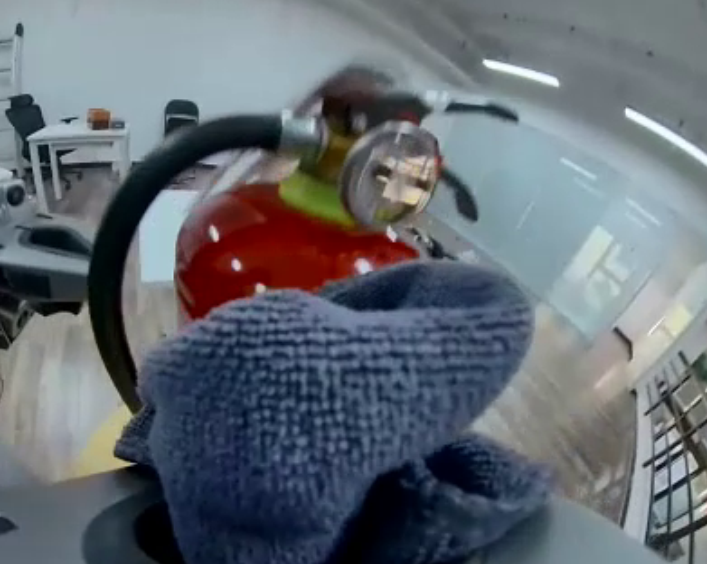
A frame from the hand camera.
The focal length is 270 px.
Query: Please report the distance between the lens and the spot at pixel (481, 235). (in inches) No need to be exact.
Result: 202 in
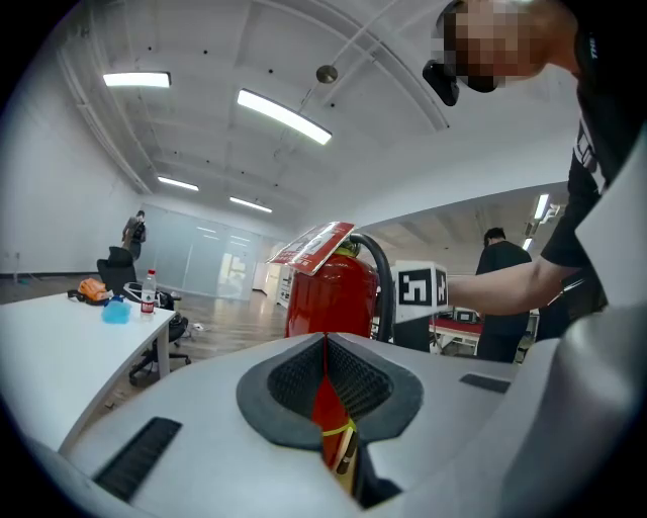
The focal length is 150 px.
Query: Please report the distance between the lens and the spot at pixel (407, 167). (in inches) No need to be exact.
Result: 80 in
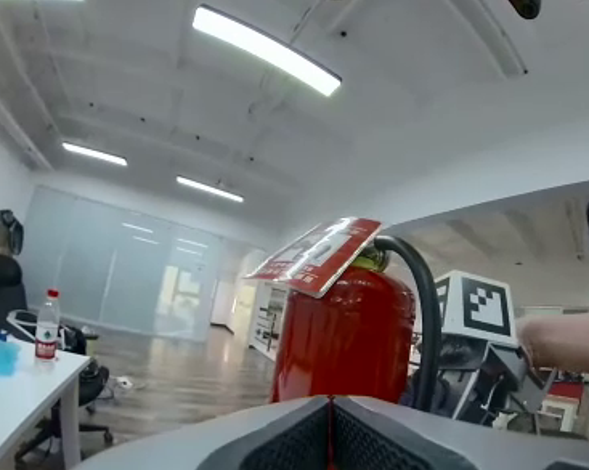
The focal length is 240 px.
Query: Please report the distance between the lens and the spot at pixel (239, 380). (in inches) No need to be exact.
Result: 111 in
